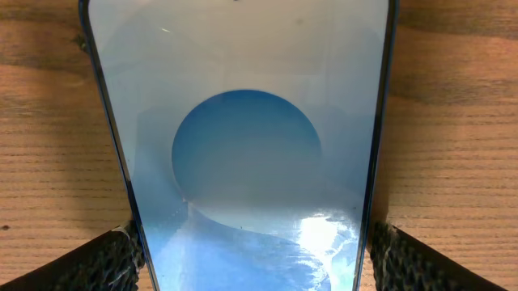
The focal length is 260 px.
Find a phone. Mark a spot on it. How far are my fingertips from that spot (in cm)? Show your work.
Where the fingertips would meet: at (258, 238), depth: about 9.5 cm
Phone: at (241, 81), depth: about 7.1 cm
Ahead = object depth - fingertip depth = 7.1 - 9.5 = -2.4 cm
Right of the fingertips: about -0.4 cm
Down from the fingertips: about -5.1 cm
Straight-line distance = sqrt(ahead^2 + right^2 + down^2) = sqrt((-2.4)^2 + (-0.4)^2 + (-5.1)^2) = 5.7 cm
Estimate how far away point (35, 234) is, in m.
0.10
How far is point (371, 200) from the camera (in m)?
0.09
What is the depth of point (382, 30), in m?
0.07
